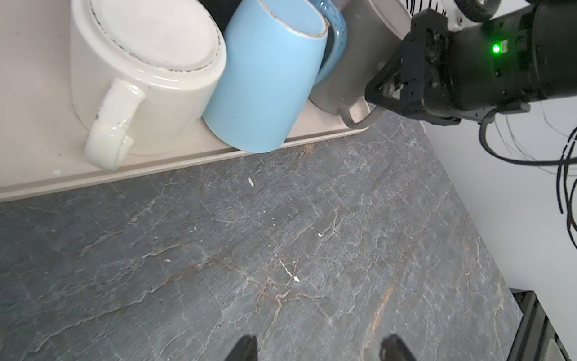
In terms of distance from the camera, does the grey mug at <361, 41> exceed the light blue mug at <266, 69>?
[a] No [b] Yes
[b] Yes
